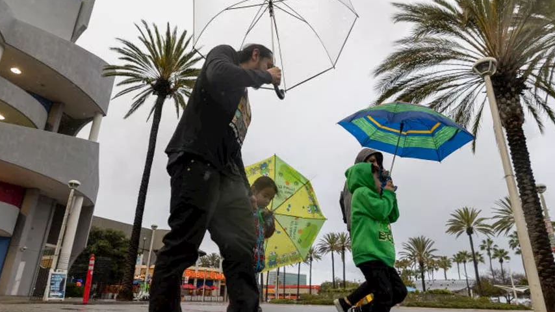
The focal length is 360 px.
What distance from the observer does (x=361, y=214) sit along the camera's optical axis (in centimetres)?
278

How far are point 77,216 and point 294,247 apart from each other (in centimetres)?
1782

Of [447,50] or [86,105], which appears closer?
[447,50]

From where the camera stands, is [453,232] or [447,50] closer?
[447,50]

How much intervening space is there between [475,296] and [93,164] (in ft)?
163

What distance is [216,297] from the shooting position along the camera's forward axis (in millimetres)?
36821

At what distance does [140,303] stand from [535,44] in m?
15.9

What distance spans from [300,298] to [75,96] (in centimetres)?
2412

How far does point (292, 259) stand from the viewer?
21.8ft

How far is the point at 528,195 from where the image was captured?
32.7 ft

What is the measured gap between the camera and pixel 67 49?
69.5 feet

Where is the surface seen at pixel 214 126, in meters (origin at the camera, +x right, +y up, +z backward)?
(-0.38, 0.18, -2.22)

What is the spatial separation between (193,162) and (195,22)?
13.5 ft

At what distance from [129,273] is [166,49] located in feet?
36.4

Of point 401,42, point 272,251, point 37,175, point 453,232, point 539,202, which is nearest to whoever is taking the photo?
point 272,251

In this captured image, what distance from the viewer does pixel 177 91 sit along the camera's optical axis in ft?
63.5

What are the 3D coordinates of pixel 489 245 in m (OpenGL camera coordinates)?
(41.12, -17.46, -69.95)

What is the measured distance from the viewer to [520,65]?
35.6 ft

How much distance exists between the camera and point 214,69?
7.16ft

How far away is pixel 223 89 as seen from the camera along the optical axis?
2210mm

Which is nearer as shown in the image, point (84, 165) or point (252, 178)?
point (252, 178)

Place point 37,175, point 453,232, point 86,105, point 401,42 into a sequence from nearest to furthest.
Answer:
1. point 401,42
2. point 37,175
3. point 86,105
4. point 453,232

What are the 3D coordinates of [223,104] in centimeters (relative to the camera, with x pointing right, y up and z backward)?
(-34, 31, -224)
